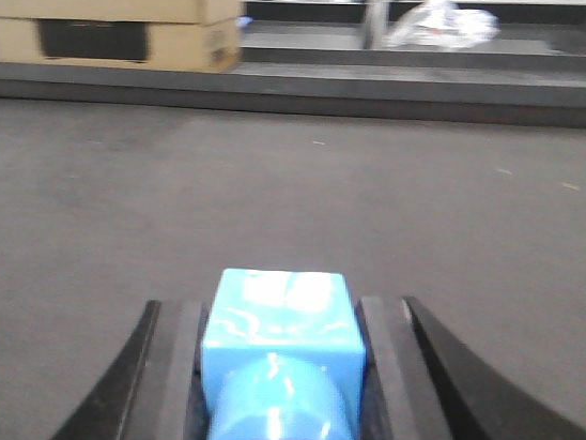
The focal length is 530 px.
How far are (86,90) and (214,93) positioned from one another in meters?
0.282

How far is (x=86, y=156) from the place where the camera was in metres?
0.907

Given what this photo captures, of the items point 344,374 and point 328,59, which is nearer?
point 344,374

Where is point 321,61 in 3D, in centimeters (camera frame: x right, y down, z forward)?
(6.4, -35.5, 117.3)

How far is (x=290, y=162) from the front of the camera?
0.871 m

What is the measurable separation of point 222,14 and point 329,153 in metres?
0.382

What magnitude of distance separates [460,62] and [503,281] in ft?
2.206

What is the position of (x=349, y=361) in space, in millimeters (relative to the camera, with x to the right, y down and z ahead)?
(10, 26, 98)

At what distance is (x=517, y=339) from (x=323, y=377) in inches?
20.62

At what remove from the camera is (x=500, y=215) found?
0.738 meters

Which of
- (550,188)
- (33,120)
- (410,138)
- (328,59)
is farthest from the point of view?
(328,59)

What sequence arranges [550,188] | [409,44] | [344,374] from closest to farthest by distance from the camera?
[344,374]
[550,188]
[409,44]

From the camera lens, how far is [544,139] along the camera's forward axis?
912 mm

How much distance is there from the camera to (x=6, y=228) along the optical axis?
0.734 meters

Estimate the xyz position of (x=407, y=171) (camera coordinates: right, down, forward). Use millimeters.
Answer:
(181, -76, 839)

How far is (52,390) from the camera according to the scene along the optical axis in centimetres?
51.3

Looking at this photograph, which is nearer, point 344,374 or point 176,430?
point 176,430

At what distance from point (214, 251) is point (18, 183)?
38.1cm

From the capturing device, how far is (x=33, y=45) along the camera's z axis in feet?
3.462

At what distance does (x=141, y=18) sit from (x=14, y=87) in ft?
1.170

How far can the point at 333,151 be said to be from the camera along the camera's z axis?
899 millimetres

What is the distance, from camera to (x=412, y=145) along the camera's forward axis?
35.88 inches

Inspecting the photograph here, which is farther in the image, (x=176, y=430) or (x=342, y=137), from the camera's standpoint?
(x=342, y=137)
